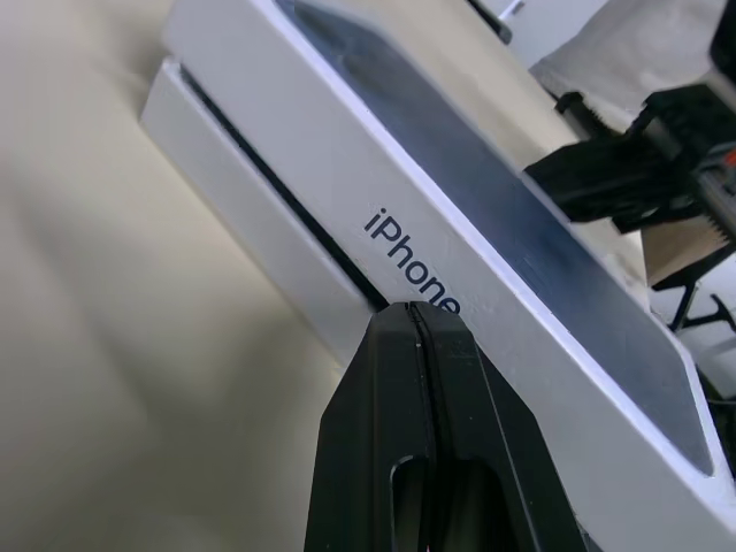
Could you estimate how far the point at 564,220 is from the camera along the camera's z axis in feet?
0.57

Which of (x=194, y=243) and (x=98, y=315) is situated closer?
(x=98, y=315)

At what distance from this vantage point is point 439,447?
5.8cm

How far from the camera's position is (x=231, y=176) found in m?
0.11

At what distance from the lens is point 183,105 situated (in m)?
0.11

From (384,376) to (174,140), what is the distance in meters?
0.08

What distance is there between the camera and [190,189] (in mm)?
120

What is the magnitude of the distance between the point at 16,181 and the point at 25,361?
0.127ft

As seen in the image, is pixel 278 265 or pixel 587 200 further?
pixel 587 200

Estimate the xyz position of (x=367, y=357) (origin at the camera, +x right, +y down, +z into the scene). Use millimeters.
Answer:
(0, 13, 75)

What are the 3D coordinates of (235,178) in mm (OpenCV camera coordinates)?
(-32, -24, 109)

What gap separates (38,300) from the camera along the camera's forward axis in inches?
3.20

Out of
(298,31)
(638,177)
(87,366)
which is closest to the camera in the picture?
(87,366)

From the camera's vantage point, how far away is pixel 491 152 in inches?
6.42

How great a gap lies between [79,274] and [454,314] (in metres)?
0.07

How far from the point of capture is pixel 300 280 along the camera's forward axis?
0.368 feet

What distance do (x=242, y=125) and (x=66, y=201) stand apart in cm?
4.1

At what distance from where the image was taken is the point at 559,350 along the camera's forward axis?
0.299 feet

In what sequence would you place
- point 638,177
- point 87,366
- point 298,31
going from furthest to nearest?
point 638,177
point 298,31
point 87,366

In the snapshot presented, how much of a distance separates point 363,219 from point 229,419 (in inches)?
1.99

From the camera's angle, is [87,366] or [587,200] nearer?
[87,366]

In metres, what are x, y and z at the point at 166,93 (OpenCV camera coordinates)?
(-0.050, -0.046, 0.111)

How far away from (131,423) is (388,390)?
0.05 m
